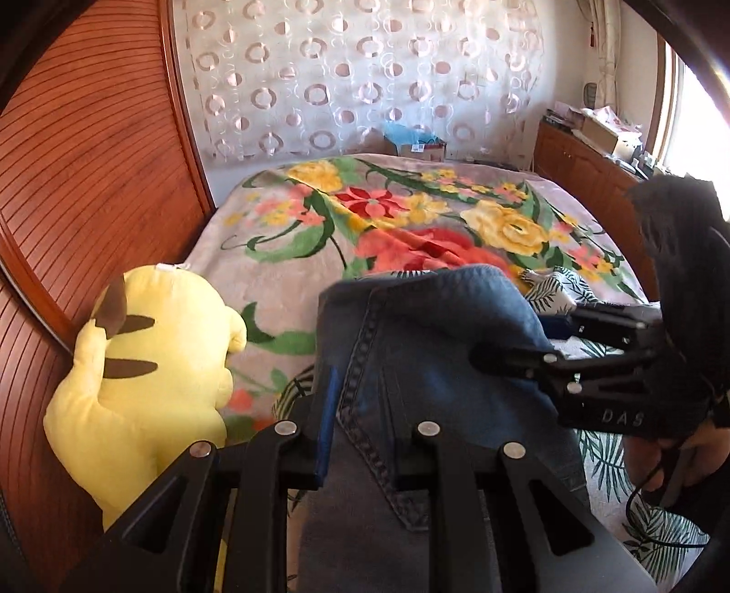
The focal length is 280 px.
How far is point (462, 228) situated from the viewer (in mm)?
750

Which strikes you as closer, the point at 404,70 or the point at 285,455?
the point at 285,455

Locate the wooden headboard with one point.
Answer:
(92,183)

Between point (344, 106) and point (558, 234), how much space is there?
4.318 feet

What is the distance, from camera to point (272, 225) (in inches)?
26.22

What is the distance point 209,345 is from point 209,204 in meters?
0.71

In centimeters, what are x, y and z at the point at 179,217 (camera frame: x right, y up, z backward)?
(-50.5, 25.6, -66.0)

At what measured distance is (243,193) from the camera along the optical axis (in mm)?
823

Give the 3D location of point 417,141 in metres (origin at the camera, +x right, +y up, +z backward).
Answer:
(0.342, 0.953, -1.404)

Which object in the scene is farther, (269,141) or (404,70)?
(269,141)

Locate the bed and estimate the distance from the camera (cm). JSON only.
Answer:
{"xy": [283, 255], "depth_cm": 58.8}

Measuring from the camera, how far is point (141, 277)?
29.1 cm

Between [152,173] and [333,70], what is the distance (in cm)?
123.0

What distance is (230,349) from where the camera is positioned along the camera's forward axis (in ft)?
1.32

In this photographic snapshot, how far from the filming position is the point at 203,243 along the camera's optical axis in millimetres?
632

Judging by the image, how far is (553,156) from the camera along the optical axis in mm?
1343

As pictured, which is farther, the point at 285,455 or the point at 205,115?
the point at 205,115

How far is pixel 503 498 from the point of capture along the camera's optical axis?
0.200ft

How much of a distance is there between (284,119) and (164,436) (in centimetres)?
169.1
